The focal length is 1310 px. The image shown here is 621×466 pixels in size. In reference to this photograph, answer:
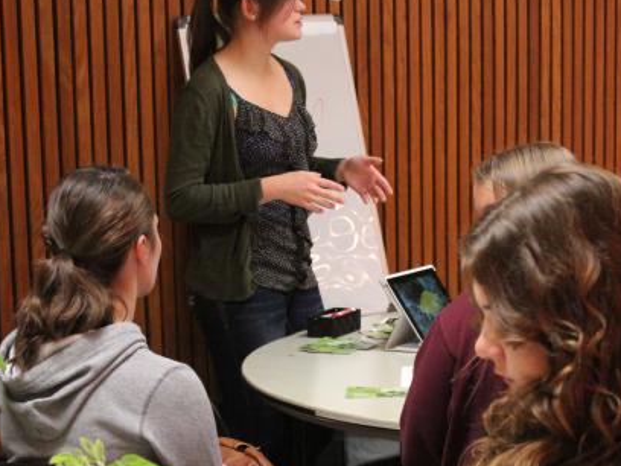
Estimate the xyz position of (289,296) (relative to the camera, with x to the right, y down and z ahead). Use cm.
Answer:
(-8, 23, 482)

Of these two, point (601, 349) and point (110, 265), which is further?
point (110, 265)

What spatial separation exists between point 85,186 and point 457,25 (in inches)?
148

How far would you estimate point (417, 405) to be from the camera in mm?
2774

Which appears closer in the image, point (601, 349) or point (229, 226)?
point (601, 349)

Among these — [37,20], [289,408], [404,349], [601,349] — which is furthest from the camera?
[37,20]

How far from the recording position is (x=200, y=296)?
15.7 ft

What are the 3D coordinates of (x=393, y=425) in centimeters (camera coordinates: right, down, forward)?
(20, 46, 308)

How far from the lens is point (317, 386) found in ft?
11.6

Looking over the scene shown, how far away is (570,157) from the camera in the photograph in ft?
9.34

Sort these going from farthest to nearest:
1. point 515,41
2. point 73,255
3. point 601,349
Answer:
1. point 515,41
2. point 73,255
3. point 601,349

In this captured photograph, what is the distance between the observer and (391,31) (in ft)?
19.4

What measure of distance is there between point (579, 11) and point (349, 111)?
5.53 ft

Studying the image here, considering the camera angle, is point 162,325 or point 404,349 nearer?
point 404,349

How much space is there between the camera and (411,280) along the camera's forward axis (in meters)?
4.08

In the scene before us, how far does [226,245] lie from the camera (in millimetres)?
4697

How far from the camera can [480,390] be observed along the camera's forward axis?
2682 mm

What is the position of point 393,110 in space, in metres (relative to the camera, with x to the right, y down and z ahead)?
(0.37, -0.55, 5.94)

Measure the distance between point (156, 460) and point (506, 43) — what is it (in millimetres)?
4387

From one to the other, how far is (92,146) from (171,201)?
0.58 metres

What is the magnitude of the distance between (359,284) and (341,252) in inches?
6.1

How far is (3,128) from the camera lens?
487 centimetres

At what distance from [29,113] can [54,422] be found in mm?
2715
